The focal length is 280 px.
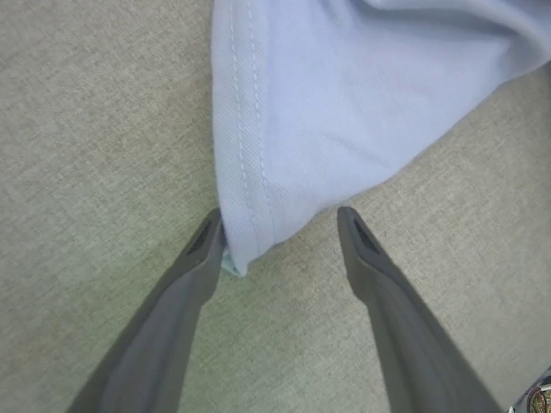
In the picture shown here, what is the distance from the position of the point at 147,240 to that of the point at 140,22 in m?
0.081

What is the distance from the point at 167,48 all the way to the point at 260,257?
0.287 ft

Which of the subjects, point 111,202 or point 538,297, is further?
point 538,297

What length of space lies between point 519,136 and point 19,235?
0.221 meters

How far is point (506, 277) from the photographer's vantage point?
0.480 ft

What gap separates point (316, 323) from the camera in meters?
0.122

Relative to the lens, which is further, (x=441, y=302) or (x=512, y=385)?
(x=512, y=385)

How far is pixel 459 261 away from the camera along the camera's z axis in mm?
136

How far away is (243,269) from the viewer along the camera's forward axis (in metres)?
0.106

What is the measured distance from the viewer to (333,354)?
0.415ft

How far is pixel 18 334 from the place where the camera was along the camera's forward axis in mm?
99

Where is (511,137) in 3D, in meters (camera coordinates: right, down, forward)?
(0.116, -0.034, 0.134)

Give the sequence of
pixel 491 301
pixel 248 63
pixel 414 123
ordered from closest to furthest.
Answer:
pixel 248 63, pixel 414 123, pixel 491 301

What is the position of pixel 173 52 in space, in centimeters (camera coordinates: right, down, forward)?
(-3.8, -5.8, 10.1)

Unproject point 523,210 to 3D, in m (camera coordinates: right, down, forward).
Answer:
(0.128, 0.002, 0.142)

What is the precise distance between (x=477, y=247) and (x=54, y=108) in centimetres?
19.2

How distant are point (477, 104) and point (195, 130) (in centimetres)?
12.7

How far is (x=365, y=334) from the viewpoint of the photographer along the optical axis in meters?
0.129

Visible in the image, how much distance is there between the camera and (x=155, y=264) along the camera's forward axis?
106 mm

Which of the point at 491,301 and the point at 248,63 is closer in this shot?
the point at 248,63

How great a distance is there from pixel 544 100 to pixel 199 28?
17.0cm

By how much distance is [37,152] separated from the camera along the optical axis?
95 mm

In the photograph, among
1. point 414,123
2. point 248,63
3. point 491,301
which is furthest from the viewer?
point 491,301
